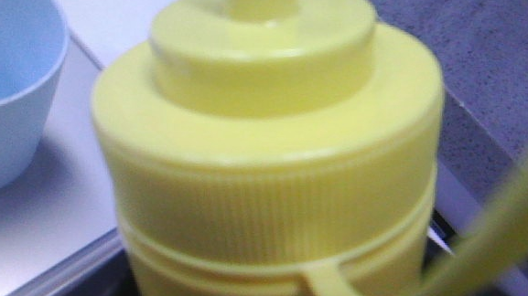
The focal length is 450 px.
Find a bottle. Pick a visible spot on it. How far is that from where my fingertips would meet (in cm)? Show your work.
Where the fingertips would meet: at (292, 265), depth: about 11.7 cm
Bottle: at (268, 129), depth: about 6.5 cm
Forward = object depth - fingertip depth = 6.5 - 11.7 = -5.2 cm
Right of the fingertips: about -0.5 cm
Down from the fingertips: about -3.4 cm
Straight-line distance = sqrt(forward^2 + right^2 + down^2) = sqrt((-5.2)^2 + (-0.5)^2 + (-3.4)^2) = 6.2 cm
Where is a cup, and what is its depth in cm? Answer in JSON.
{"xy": [28, 25], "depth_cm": 18.2}
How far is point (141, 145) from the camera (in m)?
0.064
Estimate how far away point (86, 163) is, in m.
0.229
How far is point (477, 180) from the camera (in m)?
0.320
